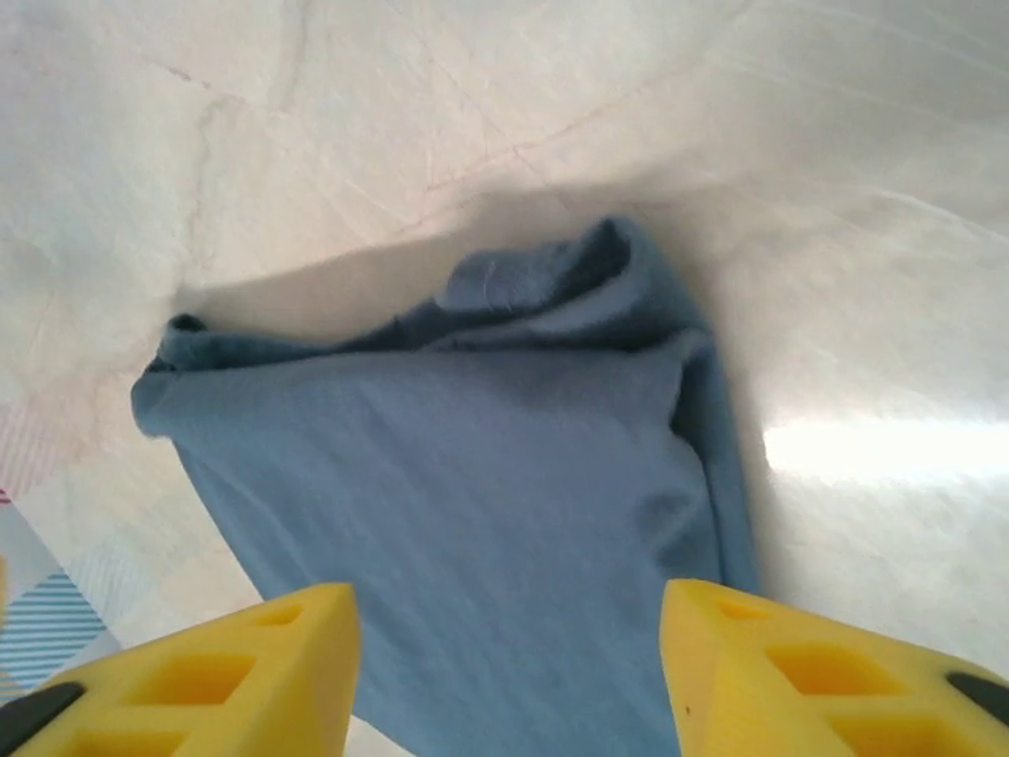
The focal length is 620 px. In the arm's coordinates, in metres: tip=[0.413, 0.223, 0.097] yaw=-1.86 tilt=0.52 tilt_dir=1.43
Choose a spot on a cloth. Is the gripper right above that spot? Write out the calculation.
Cloth: pixel (552, 361)
Going straight down, the gripper lands at: (629, 431)
Offset right in the picture ~ -0.022 m
Offset up in the picture ~ 0.007 m
Picture right, in the arm's axes = (cos(yaw), sin(yaw)) = (cos(-1.86), sin(-1.86)) = (-0.285, -0.958)
Picture up, in the arm's axes = (-sin(yaw), cos(yaw)) = (0.958, -0.285)
Move = offset right * picture right + offset up * picture up = -0.022 * (-0.285, -0.958) + 0.007 * (0.958, -0.285) = (0.013, 0.019) m
New position = tip + move = (0.413, 0.223) + (0.013, 0.019) = (0.426, 0.242) m
Distance to move = sqrt(0.013**2 + 0.019**2) = 0.023 m
Lined up (within 0.02 m)? 0.023 >= 0.02, so no
